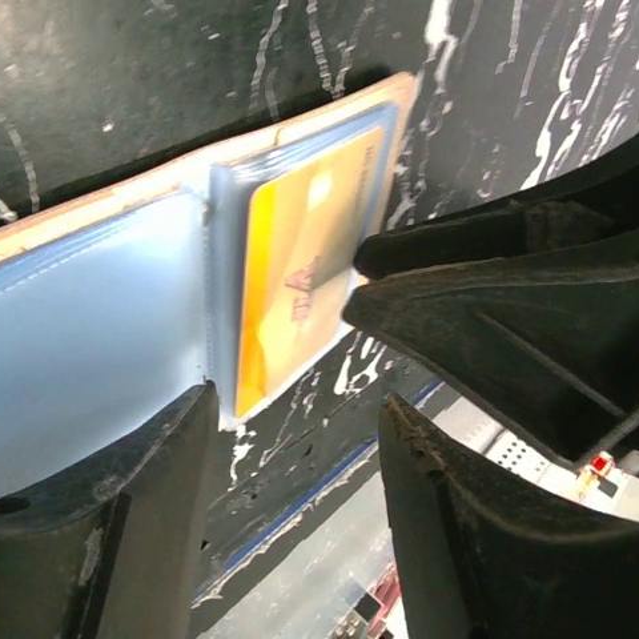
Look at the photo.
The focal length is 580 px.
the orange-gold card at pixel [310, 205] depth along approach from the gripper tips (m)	0.04
